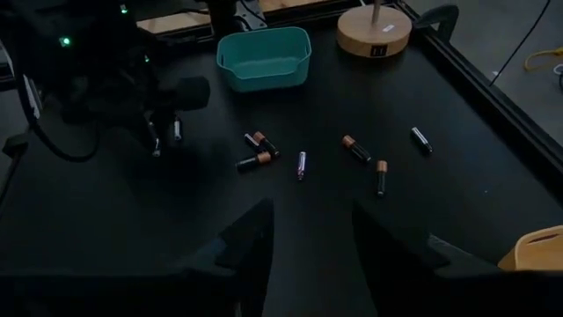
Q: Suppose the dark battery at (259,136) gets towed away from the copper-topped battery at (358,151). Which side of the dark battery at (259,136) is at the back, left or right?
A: Right
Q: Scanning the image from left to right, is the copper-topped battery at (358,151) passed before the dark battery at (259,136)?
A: No
